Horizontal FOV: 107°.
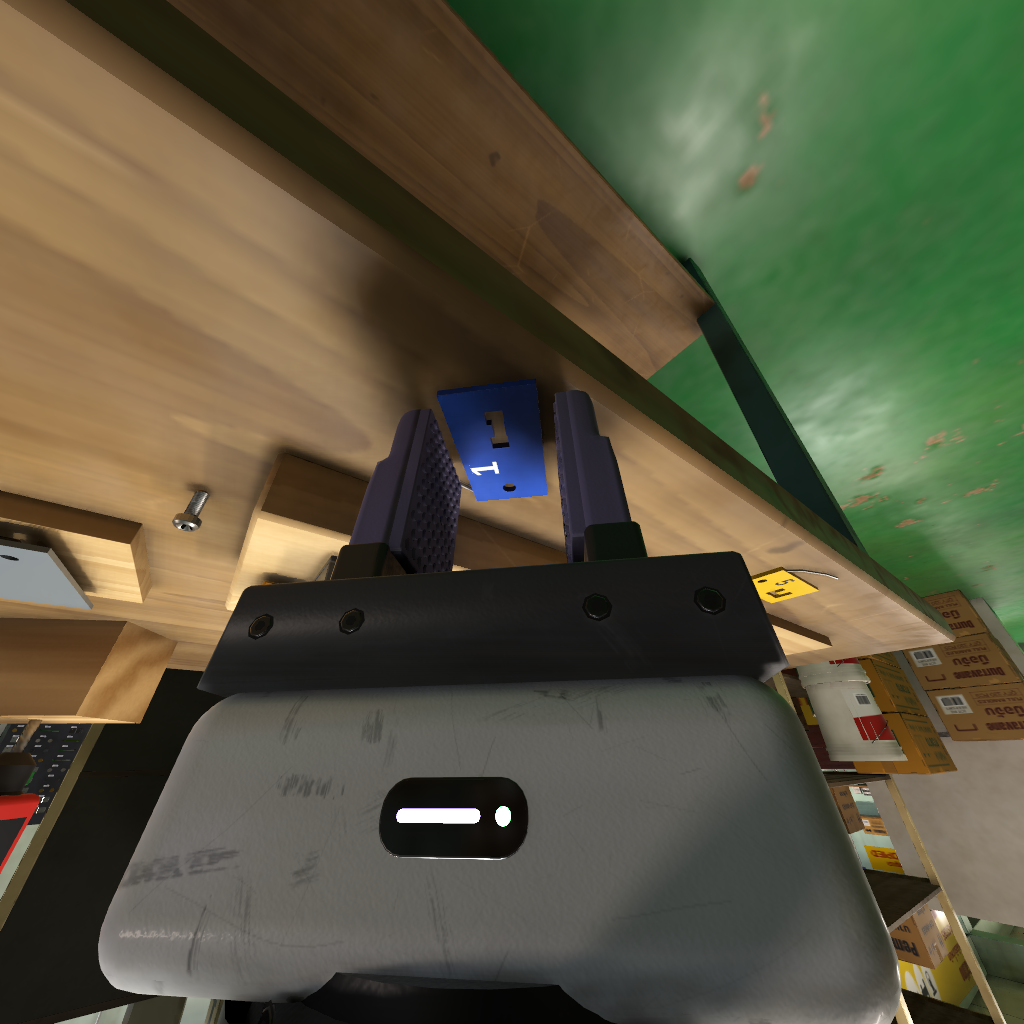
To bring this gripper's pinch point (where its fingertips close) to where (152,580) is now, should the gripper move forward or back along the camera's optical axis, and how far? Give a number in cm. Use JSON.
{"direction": "forward", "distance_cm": 11.7}

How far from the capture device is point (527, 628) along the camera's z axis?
0.062 m

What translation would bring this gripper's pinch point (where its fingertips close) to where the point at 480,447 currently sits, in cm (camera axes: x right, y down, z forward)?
(-0.8, -0.1, 1.1)

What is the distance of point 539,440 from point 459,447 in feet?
0.098

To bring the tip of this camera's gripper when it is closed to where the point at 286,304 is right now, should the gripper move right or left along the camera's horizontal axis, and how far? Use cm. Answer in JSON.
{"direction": "left", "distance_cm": 5.6}

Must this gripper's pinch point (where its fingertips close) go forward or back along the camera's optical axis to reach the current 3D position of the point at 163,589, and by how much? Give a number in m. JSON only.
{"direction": "forward", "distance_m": 0.130}

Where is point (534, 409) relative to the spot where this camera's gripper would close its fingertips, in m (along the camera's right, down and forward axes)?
(0.011, -0.011, -0.004)

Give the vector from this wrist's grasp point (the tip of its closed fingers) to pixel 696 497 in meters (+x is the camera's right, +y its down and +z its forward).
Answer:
(0.089, 0.016, 0.045)

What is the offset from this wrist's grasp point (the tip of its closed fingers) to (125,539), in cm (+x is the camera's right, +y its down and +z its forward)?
(-18.2, 3.6, 5.1)

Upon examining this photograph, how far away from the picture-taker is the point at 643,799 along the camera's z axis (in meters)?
0.046

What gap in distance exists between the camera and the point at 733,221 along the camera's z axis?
810 mm

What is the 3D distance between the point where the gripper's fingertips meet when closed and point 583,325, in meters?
0.774

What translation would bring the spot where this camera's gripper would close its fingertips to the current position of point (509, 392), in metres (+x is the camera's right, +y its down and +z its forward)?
(0.003, -0.015, -0.010)

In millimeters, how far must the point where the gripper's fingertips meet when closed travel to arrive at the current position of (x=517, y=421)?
10

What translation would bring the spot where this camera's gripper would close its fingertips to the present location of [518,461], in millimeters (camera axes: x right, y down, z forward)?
(6, 3, 18)

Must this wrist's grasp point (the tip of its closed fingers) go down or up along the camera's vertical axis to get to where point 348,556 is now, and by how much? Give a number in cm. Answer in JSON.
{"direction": "down", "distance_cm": 3.3}

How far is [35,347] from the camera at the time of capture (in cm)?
10.8

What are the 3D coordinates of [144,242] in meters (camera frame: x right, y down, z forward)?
(-0.084, -0.062, 0.086)

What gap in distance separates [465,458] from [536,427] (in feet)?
0.102

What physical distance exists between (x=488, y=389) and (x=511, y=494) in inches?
2.24
